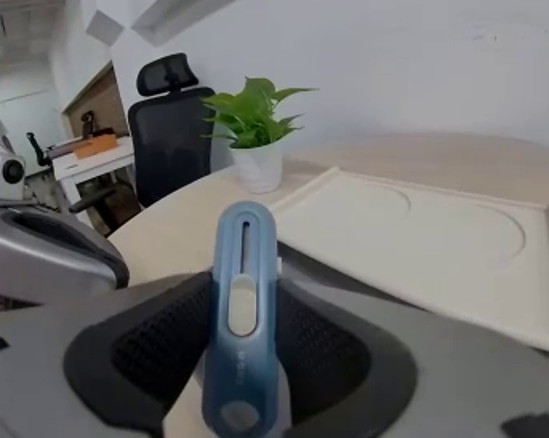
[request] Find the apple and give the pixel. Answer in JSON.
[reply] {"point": null}
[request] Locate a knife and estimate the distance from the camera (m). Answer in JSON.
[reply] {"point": [245, 317], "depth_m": 0.112}
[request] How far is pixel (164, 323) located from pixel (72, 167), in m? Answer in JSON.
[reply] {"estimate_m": 1.353}
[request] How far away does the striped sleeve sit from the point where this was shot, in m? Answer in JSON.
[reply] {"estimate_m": null}
